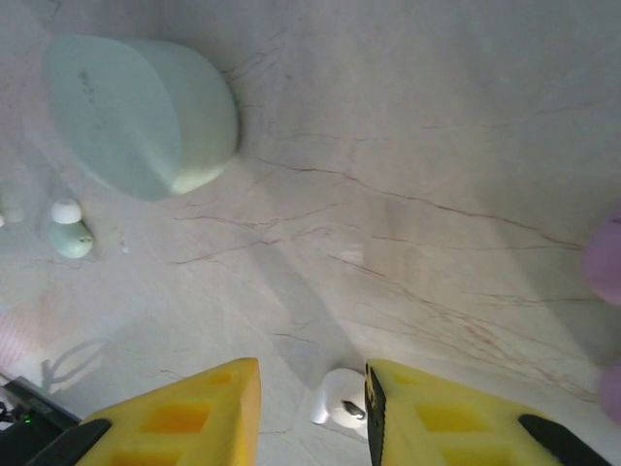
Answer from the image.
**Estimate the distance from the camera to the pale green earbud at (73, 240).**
6.8 inches.

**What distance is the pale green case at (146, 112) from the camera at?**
I'd say 3.4 inches.

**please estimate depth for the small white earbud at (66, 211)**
Roughly 6.8 inches.

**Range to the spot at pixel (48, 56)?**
Its depth is about 4.0 inches.

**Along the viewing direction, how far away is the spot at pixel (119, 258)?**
The camera is 6.9 inches from the spot at pixel (119, 258).

